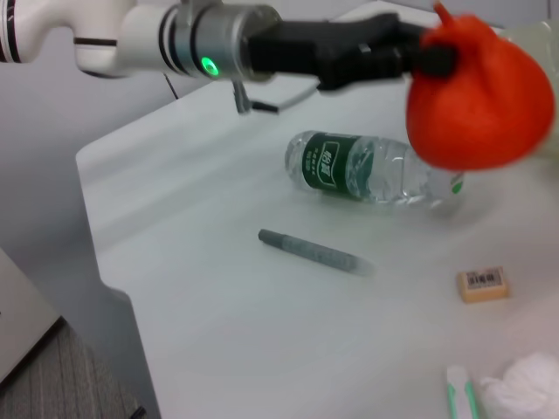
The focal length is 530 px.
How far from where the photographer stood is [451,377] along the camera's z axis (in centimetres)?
33.8

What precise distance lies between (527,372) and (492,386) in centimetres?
3.3

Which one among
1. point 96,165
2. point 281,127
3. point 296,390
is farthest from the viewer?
point 96,165

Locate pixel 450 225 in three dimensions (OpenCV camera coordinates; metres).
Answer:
(0.143, 0.013, 0.459)

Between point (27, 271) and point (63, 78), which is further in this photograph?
point (27, 271)

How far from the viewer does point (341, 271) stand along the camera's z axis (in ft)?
1.503

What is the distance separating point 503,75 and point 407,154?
17.0 centimetres

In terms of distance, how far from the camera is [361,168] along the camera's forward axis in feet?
1.584

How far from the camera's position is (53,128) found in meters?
0.870

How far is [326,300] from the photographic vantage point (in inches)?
17.22

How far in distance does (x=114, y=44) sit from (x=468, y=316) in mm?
378

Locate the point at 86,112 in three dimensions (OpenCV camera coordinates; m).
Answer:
(-0.328, -0.163, 0.881)

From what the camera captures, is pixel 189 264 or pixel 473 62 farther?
pixel 189 264

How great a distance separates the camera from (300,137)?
547 mm

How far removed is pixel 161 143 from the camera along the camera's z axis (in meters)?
0.790

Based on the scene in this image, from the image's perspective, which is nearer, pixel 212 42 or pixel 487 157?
pixel 487 157

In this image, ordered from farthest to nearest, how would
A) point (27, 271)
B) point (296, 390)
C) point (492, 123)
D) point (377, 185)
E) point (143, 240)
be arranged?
point (27, 271) → point (143, 240) → point (377, 185) → point (296, 390) → point (492, 123)

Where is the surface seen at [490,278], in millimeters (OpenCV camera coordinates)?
(149, 50, 387)

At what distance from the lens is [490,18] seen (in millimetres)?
731

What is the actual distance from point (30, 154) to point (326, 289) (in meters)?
0.640

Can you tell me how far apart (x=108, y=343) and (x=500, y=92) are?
1031mm

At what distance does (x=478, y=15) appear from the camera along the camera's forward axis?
29.43 inches

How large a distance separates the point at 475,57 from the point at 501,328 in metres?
0.182
